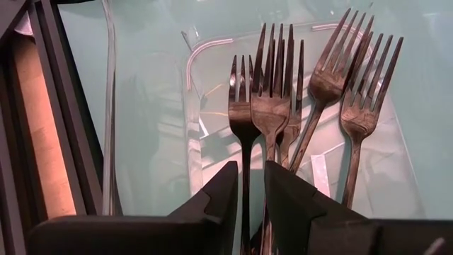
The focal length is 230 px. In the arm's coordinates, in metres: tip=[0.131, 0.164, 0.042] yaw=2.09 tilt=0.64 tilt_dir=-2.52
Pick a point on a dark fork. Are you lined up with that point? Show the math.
Dark fork: at (245, 132)
Where the gripper would land if it went straight down: (249, 177)
Offset right in the picture ≈ -0.001 m
Offset up in the picture ≈ 0.028 m
Picture right, in the arm's axes = (cos(yaw), sin(yaw)) = (cos(2.09), sin(2.09)) = (-0.496, 0.868)
Picture up, in the arm's axes = (-sin(yaw), cos(yaw)) = (-0.868, -0.496)
Move = offset right · picture right + offset up · picture up = -0.001 · (-0.496, 0.868) + 0.028 · (-0.868, -0.496) = (-0.024, -0.015) m
Goal = tip + move = (0.131, 0.164) + (-0.024, -0.015) = (0.107, 0.149) m
Distance to move = √((-0.024)² + (-0.015)²) = 0.028 m
Lined up (within 0.02 m)? 0.028 ≥ 0.02, so no
